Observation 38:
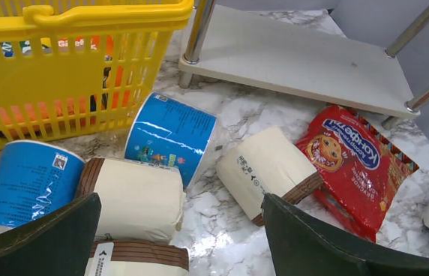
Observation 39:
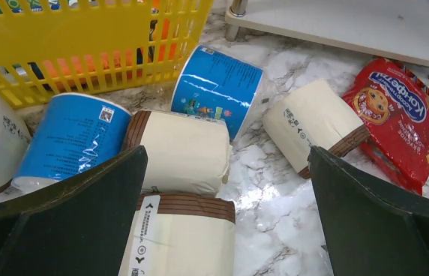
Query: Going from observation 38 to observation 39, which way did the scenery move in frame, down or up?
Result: up
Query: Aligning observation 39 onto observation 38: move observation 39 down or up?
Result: down
